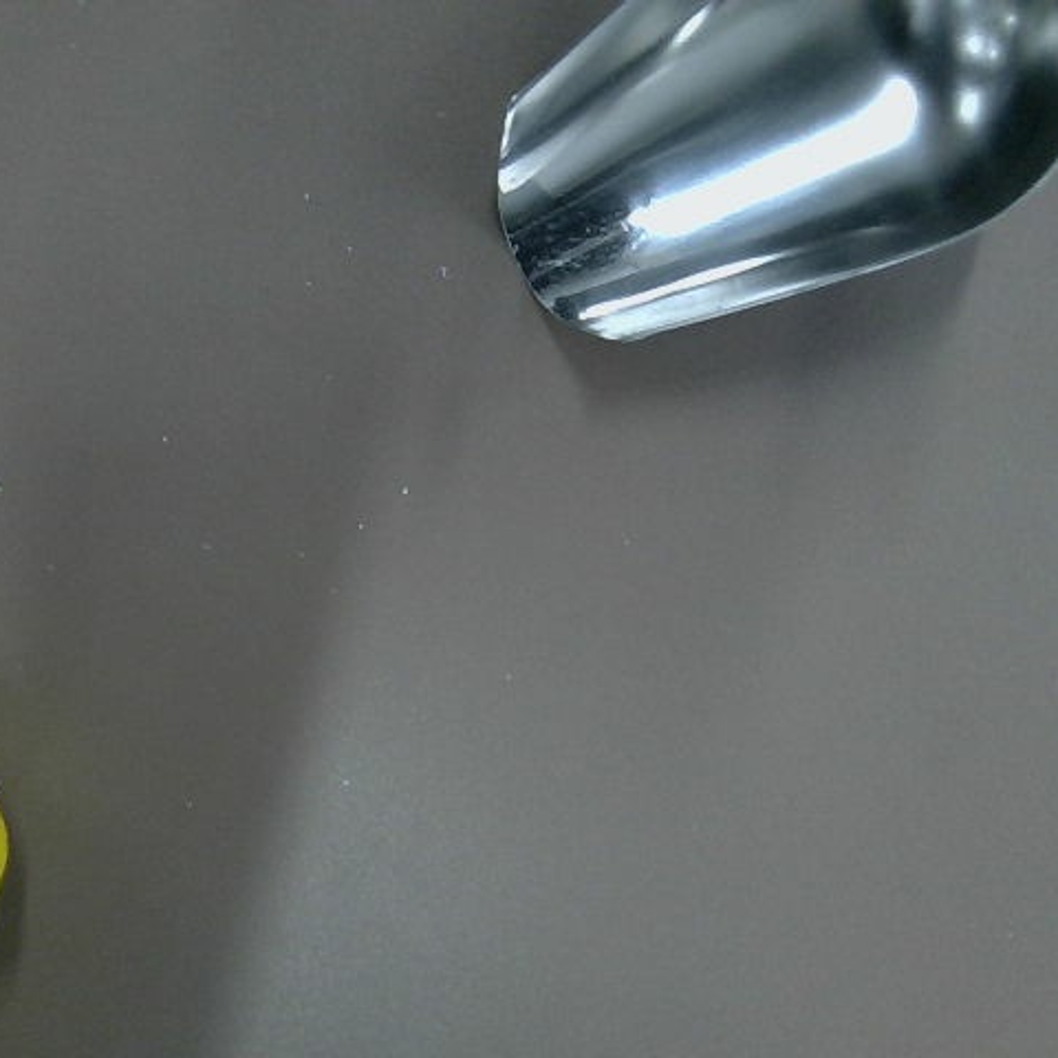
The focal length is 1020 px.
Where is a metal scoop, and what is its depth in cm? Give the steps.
Position in the image: (721, 155)
Edges: (499, 169), (1050, 169)
Apparent size = 1050 - 499 = 551 px
True size ~ 13.5 cm
Depth = focal length * true size / apparent size = 1020 * 13.5 / 551 = 25.0 cm
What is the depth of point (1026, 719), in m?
0.29
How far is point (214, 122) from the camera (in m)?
0.29
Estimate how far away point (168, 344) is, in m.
0.29
